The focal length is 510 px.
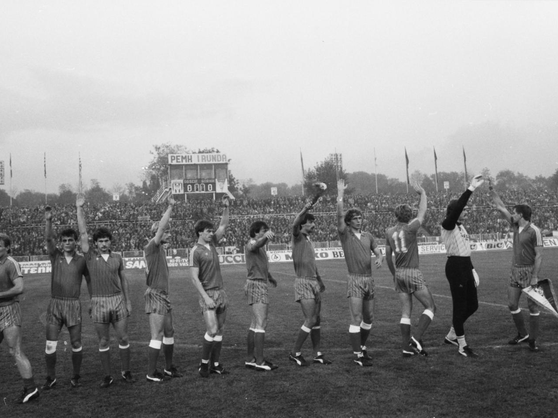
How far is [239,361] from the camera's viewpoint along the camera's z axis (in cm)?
820

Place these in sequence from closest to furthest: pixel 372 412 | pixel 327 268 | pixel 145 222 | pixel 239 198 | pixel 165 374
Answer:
pixel 372 412, pixel 165 374, pixel 327 268, pixel 145 222, pixel 239 198

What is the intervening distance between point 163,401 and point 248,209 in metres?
45.5

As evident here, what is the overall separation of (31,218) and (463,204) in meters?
45.0

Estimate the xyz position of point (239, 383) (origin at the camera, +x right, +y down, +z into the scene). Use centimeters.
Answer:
(-54, 237, 686)

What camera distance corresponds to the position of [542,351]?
789cm

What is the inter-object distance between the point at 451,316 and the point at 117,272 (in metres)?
7.49

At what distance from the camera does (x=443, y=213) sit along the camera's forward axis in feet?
169

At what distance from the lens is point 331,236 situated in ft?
149

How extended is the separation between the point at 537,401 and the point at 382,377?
188cm

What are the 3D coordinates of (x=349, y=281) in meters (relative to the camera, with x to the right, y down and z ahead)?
(1.09, 1.13, 7.83)

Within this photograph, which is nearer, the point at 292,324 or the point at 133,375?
the point at 133,375

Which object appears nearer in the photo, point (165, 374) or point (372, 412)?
point (372, 412)

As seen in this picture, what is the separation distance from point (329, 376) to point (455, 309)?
2359 mm

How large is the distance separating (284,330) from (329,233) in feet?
116

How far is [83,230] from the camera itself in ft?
22.5

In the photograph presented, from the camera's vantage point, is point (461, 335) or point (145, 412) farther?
point (461, 335)

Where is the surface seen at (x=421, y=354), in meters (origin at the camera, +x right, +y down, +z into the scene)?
(2.21, 2.26, 7.91)

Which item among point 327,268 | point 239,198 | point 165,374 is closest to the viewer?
point 165,374

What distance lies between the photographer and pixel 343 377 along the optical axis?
6874 mm

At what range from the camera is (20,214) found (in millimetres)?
45278

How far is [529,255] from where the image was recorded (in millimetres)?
8365

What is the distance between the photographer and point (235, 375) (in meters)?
7.26
